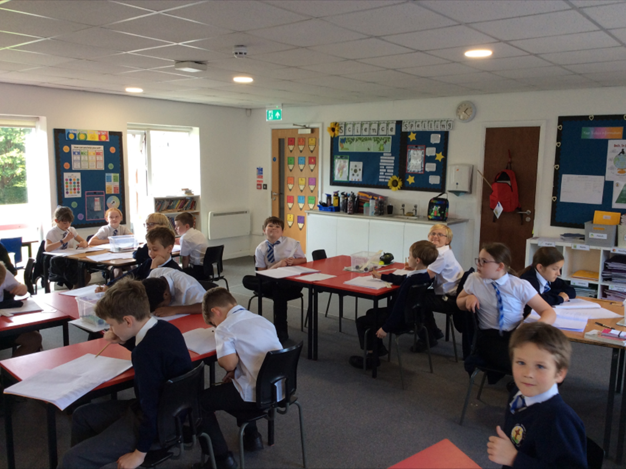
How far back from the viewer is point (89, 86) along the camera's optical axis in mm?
6447

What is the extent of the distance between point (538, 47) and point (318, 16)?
1.84 metres

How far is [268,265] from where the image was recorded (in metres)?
5.04

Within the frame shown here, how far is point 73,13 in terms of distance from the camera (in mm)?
3124

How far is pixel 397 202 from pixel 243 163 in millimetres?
3179

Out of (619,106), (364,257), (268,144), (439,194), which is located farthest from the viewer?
(268,144)

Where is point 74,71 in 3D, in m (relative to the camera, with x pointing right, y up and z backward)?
(-2.51, 1.71, -5.30)

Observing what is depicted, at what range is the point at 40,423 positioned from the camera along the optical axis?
129 inches

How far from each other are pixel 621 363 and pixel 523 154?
3.45 meters

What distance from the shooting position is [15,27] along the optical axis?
137 inches

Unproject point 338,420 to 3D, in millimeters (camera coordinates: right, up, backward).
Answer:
(171, -1229, -3334)

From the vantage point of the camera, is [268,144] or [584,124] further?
[268,144]

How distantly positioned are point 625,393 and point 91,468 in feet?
9.23

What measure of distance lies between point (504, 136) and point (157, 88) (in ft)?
14.9

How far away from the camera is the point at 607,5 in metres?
2.81

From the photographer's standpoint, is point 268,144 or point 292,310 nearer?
point 292,310

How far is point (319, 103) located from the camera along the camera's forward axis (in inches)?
316

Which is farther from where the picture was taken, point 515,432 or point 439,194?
point 439,194

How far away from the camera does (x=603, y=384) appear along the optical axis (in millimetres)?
3958

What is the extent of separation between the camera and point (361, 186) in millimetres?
7906

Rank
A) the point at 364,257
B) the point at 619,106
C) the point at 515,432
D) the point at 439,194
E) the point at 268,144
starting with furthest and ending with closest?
the point at 268,144 > the point at 439,194 > the point at 619,106 > the point at 364,257 > the point at 515,432

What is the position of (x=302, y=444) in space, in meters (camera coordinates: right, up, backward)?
(-0.06, -1.15, -2.75)

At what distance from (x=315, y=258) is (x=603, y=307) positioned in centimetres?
278
